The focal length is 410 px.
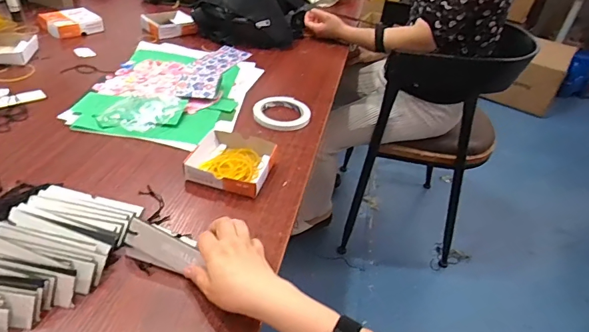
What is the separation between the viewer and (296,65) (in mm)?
997

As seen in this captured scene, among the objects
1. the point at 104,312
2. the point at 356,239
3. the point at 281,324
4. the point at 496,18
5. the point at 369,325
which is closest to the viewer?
the point at 281,324

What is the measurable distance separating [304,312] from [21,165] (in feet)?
1.524

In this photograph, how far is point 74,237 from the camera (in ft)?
1.497

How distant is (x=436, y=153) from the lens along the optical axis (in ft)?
4.062

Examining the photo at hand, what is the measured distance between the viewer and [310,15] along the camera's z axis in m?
1.126

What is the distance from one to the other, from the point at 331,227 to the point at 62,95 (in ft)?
3.353

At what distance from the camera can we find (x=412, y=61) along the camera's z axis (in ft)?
3.694

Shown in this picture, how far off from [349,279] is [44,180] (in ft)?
3.601

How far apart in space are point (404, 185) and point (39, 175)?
1.559 m

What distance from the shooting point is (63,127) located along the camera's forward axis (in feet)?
2.195

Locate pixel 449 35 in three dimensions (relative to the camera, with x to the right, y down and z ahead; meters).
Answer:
(0.388, -0.328, 1.031)

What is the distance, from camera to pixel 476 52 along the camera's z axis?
1.114 meters

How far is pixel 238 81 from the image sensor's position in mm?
868

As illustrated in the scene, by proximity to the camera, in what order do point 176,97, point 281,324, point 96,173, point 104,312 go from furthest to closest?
point 176,97 → point 96,173 → point 104,312 → point 281,324

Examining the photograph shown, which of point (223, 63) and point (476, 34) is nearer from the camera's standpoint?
point (223, 63)

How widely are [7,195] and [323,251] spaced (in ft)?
3.588

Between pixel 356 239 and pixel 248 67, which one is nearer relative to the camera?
pixel 248 67

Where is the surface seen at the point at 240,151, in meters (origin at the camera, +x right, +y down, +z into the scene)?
(-0.086, -0.023, 0.650)

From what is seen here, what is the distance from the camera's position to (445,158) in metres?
1.268

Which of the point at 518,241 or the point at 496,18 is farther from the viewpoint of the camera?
the point at 518,241

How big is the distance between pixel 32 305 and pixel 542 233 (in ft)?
6.427

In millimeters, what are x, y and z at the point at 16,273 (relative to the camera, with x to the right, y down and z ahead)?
(-277, 107, 410)
